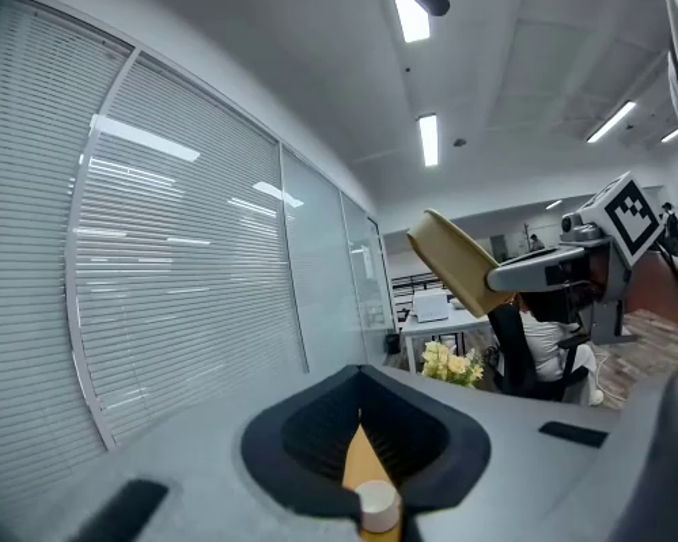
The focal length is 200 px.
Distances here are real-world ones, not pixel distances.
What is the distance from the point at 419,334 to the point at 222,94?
7.261 ft

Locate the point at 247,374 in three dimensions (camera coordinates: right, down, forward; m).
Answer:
(-0.437, 0.491, 0.889)

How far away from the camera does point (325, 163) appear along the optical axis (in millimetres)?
2071

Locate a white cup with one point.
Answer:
(377, 507)

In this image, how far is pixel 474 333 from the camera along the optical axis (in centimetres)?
284.1

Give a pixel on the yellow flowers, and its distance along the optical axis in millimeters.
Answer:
[453, 362], 412 millimeters

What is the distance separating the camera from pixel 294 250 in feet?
4.536

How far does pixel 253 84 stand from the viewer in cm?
109.6

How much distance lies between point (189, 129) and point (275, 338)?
1.146m

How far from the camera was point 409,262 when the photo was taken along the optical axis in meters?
5.342

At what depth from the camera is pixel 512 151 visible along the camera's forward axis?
9.965ft

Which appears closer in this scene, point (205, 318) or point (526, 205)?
point (205, 318)

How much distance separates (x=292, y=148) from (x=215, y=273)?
1.190m

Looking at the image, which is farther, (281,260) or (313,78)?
(313,78)

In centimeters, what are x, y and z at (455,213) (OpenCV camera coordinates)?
(231.2, -113.9, 361.7)

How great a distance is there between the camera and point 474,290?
0.659ft

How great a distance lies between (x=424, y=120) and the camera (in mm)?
1782

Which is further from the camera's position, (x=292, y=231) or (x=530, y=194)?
(x=530, y=194)

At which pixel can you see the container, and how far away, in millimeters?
[458,260], 214 millimeters

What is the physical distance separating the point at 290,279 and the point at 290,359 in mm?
495
